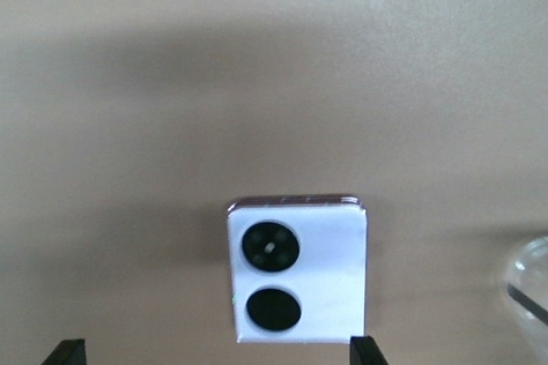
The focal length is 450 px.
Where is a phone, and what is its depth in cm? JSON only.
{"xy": [297, 246], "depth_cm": 24.9}
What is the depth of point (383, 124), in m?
0.234
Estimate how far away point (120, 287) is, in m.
0.282
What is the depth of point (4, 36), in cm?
24.0
